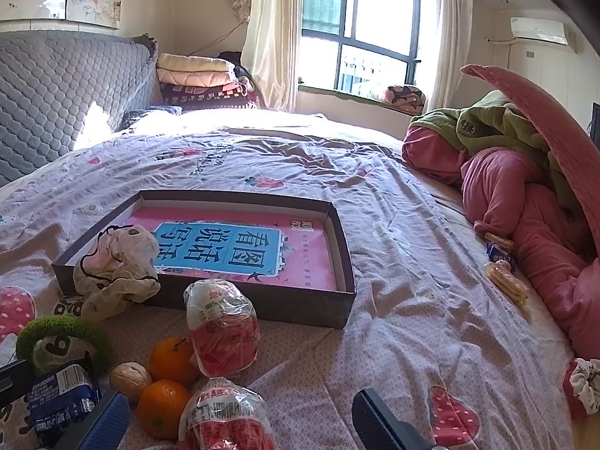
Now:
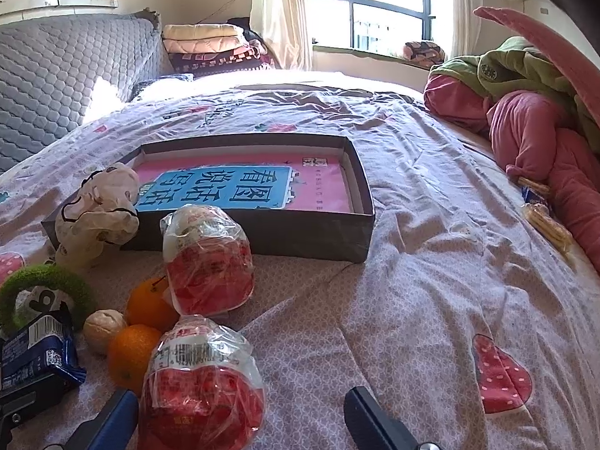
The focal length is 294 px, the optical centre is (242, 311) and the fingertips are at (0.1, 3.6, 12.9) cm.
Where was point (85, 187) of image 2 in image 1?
[101, 239]
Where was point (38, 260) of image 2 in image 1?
[48, 302]
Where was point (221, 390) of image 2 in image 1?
[251, 436]
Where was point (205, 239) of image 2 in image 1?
[226, 315]
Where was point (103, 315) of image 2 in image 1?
[130, 368]
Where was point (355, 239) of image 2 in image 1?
[338, 311]
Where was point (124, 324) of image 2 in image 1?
[149, 377]
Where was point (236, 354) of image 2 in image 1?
[257, 409]
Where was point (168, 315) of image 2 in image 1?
[190, 373]
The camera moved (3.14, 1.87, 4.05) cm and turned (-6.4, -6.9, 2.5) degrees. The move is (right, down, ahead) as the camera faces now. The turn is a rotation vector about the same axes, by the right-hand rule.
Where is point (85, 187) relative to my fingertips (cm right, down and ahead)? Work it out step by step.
Same point in image 1: (101, 239)
Lens distortion: too large to triangulate
Depth by eye ≈ 21.0 cm
Right of the camera ≈ -13.5 cm
Down from the camera ≈ -10.7 cm
Offset = (right, down, depth) - fingertips = (-13.5, -10.7, 21.0) - (0.1, 3.6, 12.9) = (-13.6, -14.3, 8.1) cm
Is that point where the fingertips would close? no
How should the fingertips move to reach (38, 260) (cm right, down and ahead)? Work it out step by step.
Same point in image 1: (48, 302)
Lens distortion: too large to triangulate
Depth by eye ≈ 23.6 cm
Right of the camera ≈ -20.2 cm
Down from the camera ≈ -5.0 cm
Offset = (right, down, depth) - fingertips = (-20.2, -5.0, 23.6) - (0.1, 3.6, 12.9) = (-20.3, -8.6, 10.7) cm
Is that point where the fingertips would close? no
